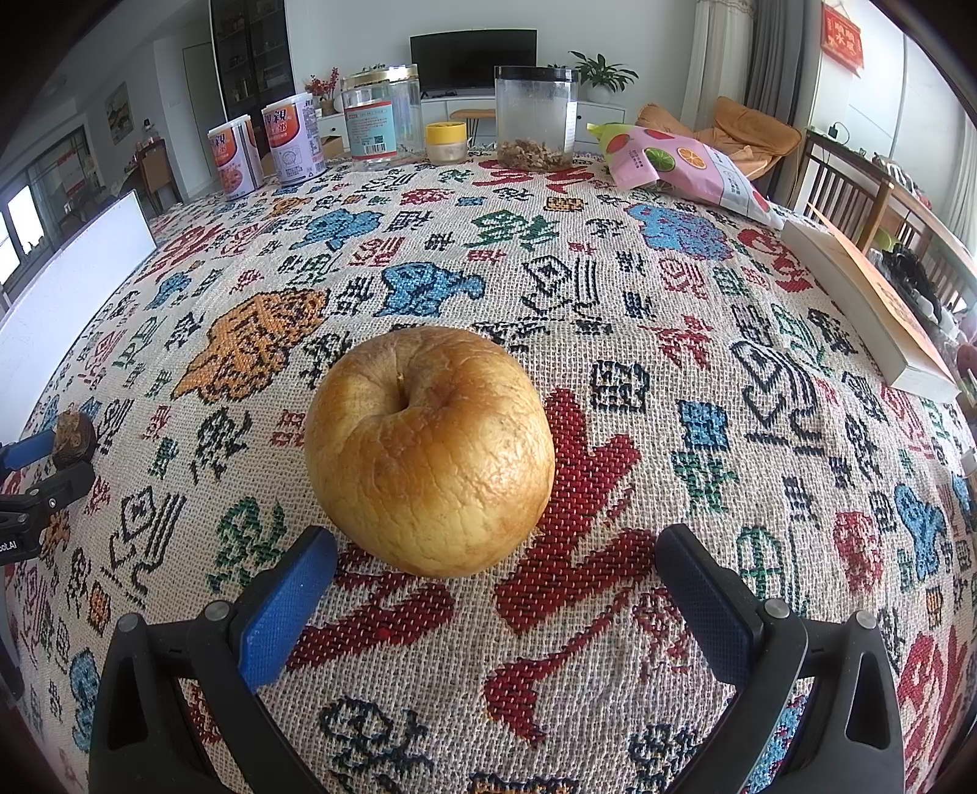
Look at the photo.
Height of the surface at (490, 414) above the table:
5.0 centimeters
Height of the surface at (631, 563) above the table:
0.0 centimeters
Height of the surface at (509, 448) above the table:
4.6 centimeters
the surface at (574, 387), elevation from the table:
0.0 centimeters
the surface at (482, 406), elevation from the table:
5.1 centimeters
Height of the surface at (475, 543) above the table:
3.6 centimeters
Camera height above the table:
11.2 centimeters
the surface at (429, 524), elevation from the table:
4.2 centimeters
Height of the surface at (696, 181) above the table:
2.7 centimeters
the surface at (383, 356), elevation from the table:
4.8 centimeters
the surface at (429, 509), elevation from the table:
4.5 centimeters
